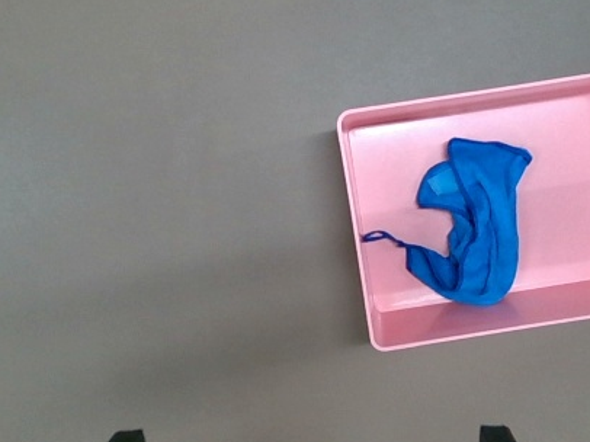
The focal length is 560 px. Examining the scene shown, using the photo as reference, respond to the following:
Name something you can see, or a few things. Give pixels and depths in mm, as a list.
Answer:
- cloth (474, 223): 605 mm

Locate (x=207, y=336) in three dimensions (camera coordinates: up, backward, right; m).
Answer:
(-0.138, -0.678, -0.103)

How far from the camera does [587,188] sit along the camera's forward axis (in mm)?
616

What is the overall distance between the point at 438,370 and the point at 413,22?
1.320 ft

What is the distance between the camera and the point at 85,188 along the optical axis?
0.670 metres

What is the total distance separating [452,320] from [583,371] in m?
0.195

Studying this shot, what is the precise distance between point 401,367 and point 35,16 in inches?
22.62

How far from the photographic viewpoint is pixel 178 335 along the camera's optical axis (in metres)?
0.681

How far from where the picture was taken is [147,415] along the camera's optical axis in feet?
2.287

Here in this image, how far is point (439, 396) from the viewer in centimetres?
66.2

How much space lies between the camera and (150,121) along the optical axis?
654 mm

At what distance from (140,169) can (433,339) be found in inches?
14.85

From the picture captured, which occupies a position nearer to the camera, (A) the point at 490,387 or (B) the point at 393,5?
(B) the point at 393,5

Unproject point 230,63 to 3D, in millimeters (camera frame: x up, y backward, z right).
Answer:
(175, -638, -70)

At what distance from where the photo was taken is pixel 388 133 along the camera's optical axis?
0.631m

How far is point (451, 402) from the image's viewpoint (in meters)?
0.661

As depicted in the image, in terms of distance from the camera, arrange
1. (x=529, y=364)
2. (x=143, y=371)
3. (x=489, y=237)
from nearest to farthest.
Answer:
(x=489, y=237), (x=529, y=364), (x=143, y=371)

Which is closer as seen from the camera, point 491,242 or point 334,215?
point 491,242
